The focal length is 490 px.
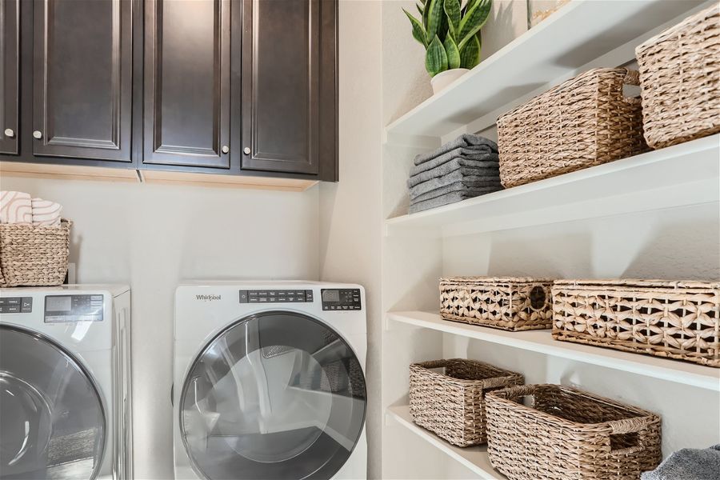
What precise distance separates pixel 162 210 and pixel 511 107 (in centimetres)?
147

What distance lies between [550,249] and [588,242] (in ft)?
0.42

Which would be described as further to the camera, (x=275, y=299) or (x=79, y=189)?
(x=79, y=189)

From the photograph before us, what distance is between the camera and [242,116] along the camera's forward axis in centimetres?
187

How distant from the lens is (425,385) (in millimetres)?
1435

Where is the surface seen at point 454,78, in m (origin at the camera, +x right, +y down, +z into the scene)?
(0.27, -0.46, 1.39)

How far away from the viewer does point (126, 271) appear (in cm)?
202

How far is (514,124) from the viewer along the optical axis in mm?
1107

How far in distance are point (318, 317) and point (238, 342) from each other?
10.4 inches

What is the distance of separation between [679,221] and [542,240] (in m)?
0.38

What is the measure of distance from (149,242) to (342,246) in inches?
32.1

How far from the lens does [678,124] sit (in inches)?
28.9

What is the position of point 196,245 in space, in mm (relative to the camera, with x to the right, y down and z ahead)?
(-708, 23, 2133)

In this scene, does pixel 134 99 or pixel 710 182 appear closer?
pixel 710 182

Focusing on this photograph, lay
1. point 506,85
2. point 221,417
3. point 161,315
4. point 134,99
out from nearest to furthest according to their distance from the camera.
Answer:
point 506,85 < point 221,417 < point 134,99 < point 161,315

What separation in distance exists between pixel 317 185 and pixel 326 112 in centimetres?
43

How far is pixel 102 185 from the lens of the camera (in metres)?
2.01

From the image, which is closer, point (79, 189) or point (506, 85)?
point (506, 85)

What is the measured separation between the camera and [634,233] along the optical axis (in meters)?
1.04

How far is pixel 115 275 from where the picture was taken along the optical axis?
2.01m

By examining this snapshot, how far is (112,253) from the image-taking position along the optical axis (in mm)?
2010

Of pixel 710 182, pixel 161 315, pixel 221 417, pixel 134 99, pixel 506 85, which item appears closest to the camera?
pixel 710 182

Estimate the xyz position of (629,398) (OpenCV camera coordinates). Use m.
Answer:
(0.57, 0.34, 1.05)
